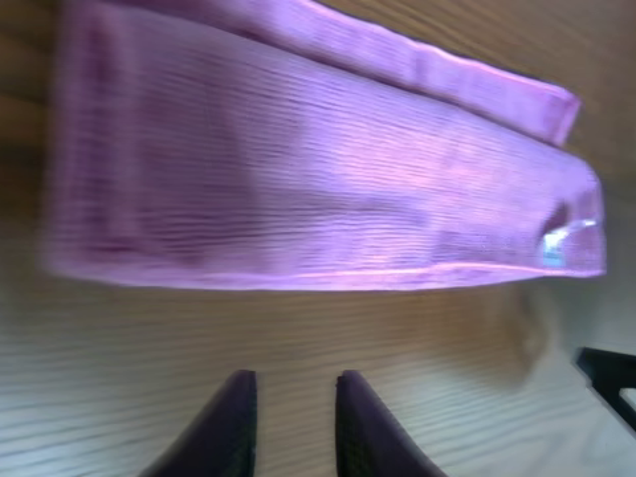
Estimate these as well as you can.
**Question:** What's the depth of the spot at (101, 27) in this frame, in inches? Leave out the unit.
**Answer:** 4.9

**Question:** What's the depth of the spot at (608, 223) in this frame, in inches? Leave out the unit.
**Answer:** 15.1

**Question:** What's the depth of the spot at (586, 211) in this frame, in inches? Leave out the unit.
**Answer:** 10.8

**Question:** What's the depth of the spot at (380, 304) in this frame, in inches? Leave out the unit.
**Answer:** 8.8

